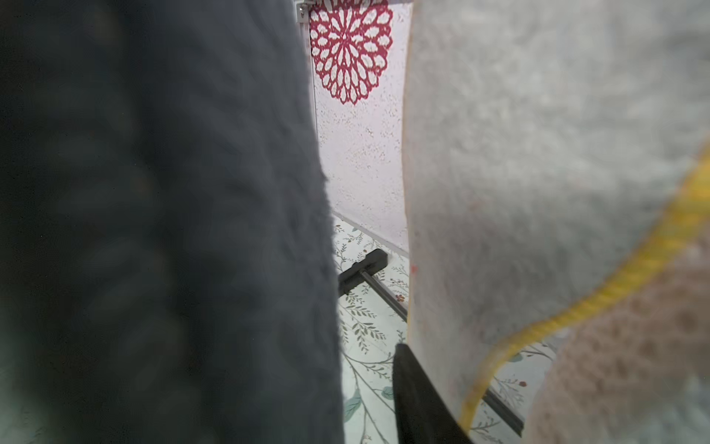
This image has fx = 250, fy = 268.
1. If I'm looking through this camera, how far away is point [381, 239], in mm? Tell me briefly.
Looking through the camera, point [381, 239] is about 549 mm away.
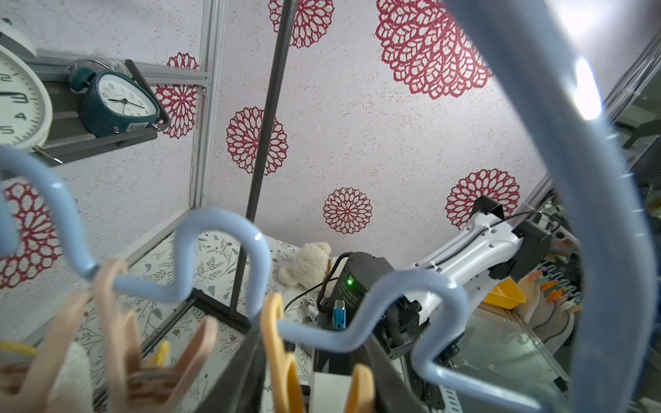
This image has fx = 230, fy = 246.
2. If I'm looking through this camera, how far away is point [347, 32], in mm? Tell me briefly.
Looking through the camera, point [347, 32] is about 622 mm away.
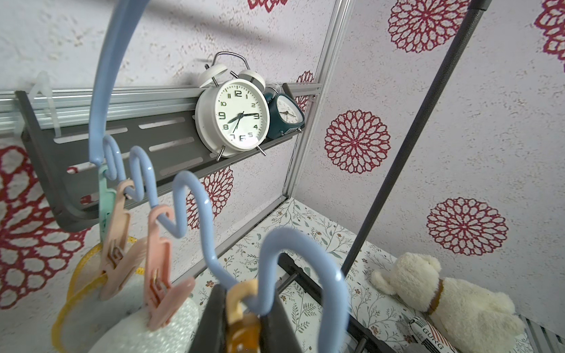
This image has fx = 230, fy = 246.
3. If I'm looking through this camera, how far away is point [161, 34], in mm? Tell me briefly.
Looking through the camera, point [161, 34] is about 282 mm away.
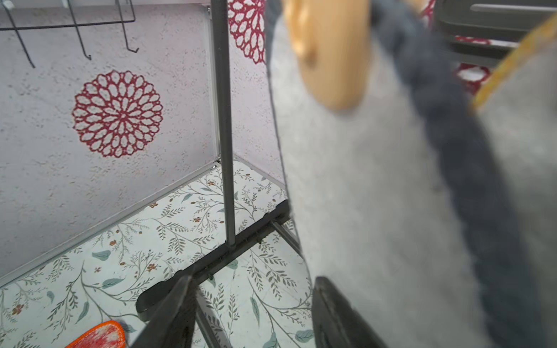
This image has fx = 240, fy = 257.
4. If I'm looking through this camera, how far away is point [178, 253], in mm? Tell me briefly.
Looking through the camera, point [178, 253] is about 421 mm away.
